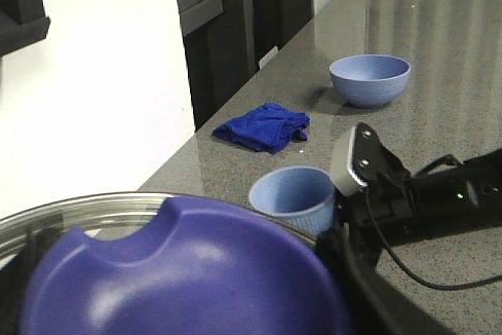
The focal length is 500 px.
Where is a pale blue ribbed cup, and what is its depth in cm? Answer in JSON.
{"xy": [297, 193], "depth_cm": 54.7}
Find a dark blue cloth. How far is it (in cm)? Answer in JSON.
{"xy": [267, 128], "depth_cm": 89.0}
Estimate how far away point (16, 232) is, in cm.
20.1
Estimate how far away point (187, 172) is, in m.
0.843
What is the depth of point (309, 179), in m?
0.543
